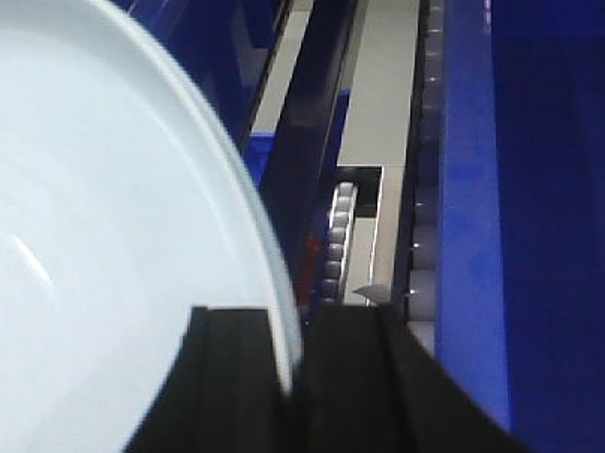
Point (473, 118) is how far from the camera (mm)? 265 mm.
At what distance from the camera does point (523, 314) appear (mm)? 410 mm.
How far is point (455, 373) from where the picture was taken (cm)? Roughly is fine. 19 cm.
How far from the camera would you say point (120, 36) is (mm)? 137 mm.
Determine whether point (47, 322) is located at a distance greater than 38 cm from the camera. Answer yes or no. No.
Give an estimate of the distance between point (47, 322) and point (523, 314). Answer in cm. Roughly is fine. 31 cm.
